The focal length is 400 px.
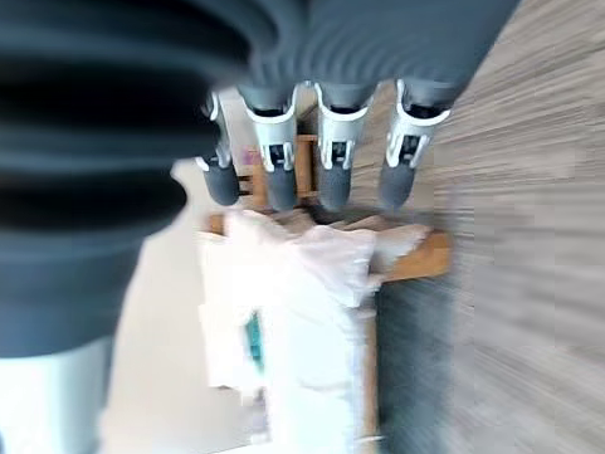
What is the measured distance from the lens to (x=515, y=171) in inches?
37.79

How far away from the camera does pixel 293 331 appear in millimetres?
1032

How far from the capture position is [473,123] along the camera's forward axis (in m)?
1.095

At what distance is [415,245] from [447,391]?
22.49 inches

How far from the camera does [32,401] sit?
0.375 ft

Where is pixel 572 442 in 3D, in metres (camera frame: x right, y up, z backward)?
(0.580, -0.461, -0.825)

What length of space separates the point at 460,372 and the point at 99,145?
1.331 m

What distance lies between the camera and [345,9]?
0.068 meters

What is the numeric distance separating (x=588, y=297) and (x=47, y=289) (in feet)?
3.114

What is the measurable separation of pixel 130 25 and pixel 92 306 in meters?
0.069

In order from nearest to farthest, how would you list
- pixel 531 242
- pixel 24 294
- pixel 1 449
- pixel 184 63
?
pixel 184 63
pixel 24 294
pixel 1 449
pixel 531 242

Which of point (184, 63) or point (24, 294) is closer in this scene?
point (184, 63)

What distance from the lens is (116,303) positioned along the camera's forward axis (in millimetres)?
128

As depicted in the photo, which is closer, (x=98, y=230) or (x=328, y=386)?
(x=98, y=230)

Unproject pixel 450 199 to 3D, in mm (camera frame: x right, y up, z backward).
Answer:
(442, 80, -1208)

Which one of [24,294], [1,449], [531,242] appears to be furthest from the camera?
[531,242]

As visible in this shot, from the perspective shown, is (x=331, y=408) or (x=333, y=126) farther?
(x=331, y=408)

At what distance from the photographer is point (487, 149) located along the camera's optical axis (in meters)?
1.047

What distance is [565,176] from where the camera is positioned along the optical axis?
833 millimetres

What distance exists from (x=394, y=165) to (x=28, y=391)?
0.135 m

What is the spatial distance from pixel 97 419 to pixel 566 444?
1.040 m

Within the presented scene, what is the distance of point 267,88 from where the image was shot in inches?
3.61

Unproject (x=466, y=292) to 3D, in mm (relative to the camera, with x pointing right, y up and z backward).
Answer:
(477, -193, -1159)
